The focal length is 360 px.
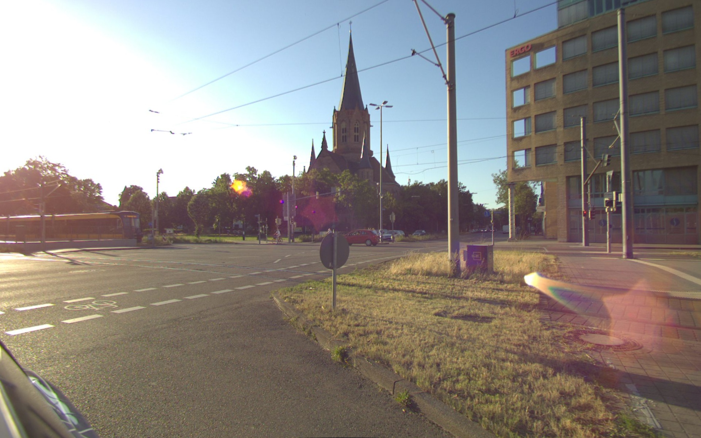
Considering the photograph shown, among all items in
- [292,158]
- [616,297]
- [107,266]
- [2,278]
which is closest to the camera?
[616,297]

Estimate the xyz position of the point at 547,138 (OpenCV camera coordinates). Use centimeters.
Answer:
(2200, -838, 3951)

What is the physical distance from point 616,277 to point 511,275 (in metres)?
3.03

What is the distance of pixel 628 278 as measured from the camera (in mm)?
9476

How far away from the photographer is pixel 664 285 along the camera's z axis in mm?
8252

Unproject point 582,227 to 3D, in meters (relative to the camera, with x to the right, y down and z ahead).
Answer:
(24.55, 0.94, 37.72)

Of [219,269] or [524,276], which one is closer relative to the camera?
[524,276]

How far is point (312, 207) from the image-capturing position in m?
75.7

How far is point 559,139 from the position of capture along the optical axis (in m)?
38.6

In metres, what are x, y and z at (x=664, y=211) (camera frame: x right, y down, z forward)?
(32.51, -0.64, 37.04)

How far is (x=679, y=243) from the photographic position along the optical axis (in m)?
32.7

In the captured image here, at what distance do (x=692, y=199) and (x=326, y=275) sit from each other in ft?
125

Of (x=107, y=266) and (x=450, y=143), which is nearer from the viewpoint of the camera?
(x=450, y=143)

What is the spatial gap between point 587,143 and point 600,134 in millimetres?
1286

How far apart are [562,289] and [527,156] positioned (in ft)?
124

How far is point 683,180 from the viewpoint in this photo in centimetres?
3265

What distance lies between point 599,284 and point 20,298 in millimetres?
12617

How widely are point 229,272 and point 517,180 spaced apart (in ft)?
127

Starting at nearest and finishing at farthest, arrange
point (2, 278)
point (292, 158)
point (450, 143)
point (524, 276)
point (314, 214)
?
point (524, 276), point (450, 143), point (2, 278), point (292, 158), point (314, 214)

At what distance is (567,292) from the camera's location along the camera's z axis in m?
7.85

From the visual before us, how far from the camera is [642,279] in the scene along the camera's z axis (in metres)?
9.15

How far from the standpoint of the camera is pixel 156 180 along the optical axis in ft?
217

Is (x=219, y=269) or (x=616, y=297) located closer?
(x=616, y=297)
